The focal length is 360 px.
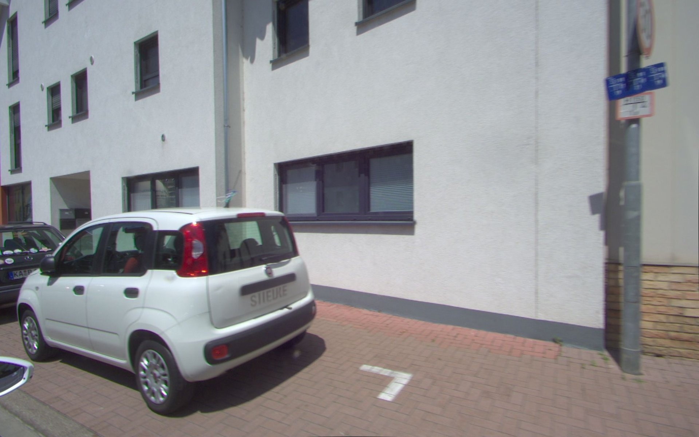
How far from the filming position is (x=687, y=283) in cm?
331

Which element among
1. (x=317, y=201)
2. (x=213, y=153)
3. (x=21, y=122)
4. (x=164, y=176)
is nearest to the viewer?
(x=317, y=201)

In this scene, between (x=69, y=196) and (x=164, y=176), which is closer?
(x=164, y=176)

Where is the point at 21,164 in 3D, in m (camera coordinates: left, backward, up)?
(11.62, -12.65, 2.06)

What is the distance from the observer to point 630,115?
10.1 feet

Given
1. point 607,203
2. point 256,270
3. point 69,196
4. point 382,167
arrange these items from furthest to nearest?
point 69,196
point 382,167
point 607,203
point 256,270

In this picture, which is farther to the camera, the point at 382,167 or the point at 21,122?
the point at 21,122

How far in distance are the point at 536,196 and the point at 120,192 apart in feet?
29.3

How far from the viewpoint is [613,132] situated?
357 centimetres

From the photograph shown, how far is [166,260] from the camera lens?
3.23 metres

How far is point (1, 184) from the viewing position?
1327 centimetres

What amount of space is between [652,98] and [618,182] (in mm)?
819

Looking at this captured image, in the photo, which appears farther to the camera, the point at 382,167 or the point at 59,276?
the point at 382,167

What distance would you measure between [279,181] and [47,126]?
907 centimetres

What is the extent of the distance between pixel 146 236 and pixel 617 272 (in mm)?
4519

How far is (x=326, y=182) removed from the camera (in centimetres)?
617

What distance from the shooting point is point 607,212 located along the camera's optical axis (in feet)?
11.6

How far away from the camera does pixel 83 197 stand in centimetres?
1145

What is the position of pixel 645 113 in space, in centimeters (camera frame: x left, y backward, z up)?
(-251, -304, 91)

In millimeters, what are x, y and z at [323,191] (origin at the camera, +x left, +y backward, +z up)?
(452, -6121, 560)

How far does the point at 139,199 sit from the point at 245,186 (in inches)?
130

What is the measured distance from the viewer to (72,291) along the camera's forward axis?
129 inches

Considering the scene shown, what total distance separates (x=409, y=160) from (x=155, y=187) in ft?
19.8
